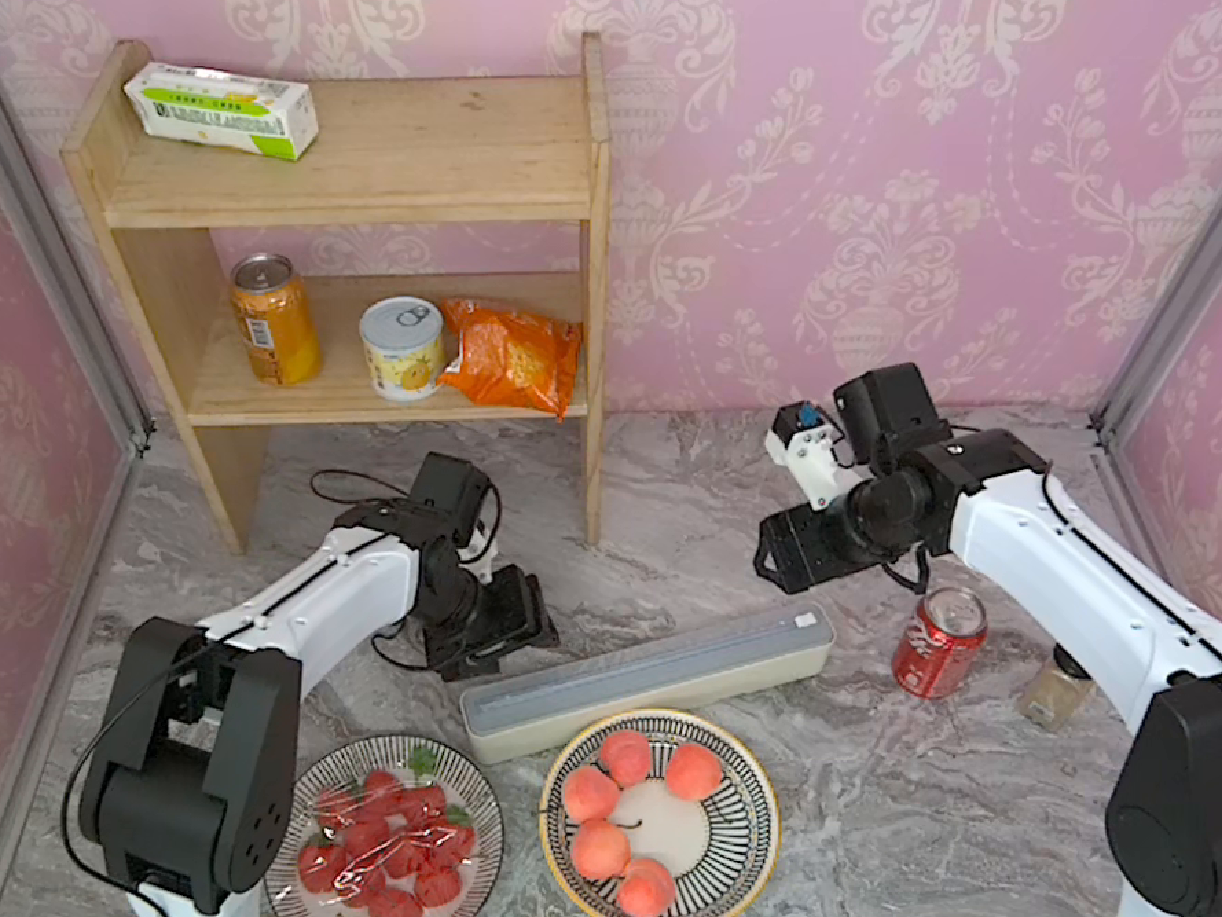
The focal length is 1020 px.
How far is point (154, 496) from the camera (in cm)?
116.4
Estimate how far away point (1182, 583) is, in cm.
113.6
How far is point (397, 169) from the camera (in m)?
0.81
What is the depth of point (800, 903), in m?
0.87
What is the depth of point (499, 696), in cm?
93.1
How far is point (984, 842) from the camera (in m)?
0.91
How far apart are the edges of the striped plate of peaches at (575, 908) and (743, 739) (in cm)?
21.0
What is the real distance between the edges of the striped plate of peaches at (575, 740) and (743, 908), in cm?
20.2
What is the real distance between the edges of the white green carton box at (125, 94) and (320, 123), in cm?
15.8
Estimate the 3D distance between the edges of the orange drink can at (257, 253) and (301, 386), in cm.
12.4
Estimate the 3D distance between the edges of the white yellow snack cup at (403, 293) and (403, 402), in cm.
10.1
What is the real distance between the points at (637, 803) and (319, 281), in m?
0.63
